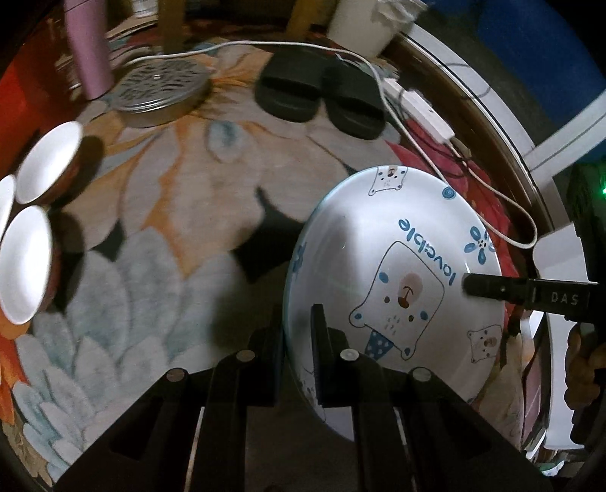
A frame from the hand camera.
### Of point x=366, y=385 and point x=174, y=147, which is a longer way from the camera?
Point x=174, y=147 is deeper.

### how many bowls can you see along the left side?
There are three bowls along the left side, one of them mostly cut off by the edge.

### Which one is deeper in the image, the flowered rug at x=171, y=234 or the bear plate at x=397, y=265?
It would be the flowered rug.

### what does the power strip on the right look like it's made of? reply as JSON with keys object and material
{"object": "power strip", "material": "plastic"}

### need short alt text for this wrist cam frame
A black gripper at a white plate with a cartoon bear on it, above a floral-patterned surface with bowls and black slippers around.

